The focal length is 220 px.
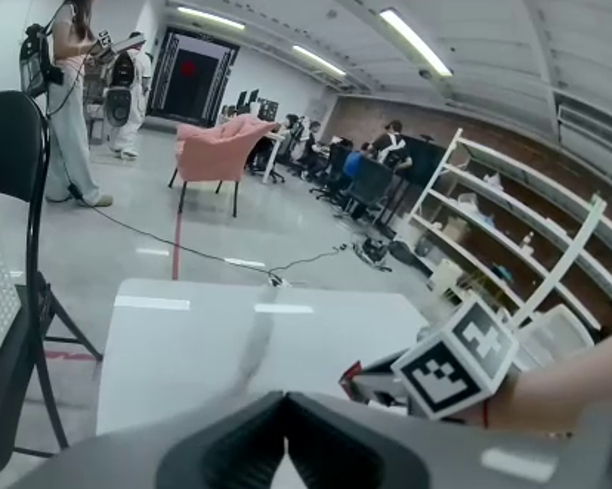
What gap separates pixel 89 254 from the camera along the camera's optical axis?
0.87 meters

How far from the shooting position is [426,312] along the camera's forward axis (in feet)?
6.43

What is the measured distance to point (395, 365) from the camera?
6.93 inches

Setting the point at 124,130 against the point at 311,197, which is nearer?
the point at 124,130

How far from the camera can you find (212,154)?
1.54m

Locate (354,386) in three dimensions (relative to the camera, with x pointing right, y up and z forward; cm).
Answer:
(7.0, -19.0, 26.3)

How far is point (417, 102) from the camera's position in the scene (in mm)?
3923

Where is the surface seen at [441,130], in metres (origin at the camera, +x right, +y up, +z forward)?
(2.377, 2.057, 3.570)

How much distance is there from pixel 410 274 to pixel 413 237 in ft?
2.84

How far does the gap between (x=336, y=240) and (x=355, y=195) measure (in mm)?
881

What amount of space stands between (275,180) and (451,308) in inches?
126.26

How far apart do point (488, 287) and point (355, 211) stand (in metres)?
2.28

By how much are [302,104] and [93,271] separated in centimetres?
604.7

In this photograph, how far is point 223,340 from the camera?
1.238ft

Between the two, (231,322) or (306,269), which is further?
(306,269)

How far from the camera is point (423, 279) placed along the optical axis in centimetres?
272.5

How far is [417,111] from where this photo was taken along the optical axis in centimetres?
398.0

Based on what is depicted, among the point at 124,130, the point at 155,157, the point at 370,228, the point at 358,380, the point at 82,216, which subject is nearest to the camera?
the point at 358,380

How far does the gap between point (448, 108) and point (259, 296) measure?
15.311ft

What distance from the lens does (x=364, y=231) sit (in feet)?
10.92

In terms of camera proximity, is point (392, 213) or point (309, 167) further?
point (309, 167)

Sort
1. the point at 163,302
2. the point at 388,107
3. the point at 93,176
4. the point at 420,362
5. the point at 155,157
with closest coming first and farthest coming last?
the point at 420,362
the point at 163,302
the point at 93,176
the point at 155,157
the point at 388,107

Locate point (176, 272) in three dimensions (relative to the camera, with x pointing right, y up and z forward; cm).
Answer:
(-68.2, -13.3, 105.6)
